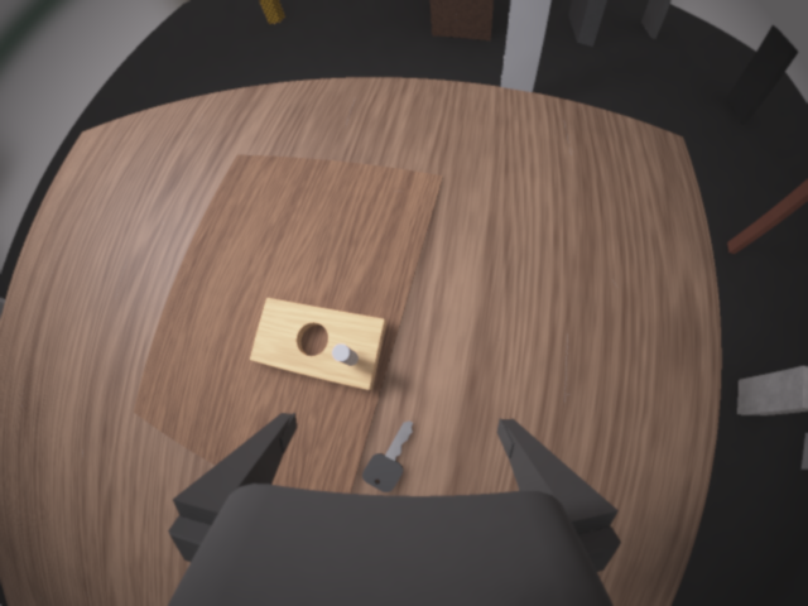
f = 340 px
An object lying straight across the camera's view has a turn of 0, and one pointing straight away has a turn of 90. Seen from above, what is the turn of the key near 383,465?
about 61°
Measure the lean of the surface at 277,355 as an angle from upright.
about 90°
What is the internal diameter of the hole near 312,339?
about 25 mm
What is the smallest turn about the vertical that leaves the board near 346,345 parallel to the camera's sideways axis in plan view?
about 11°
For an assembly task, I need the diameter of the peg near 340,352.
about 11 mm
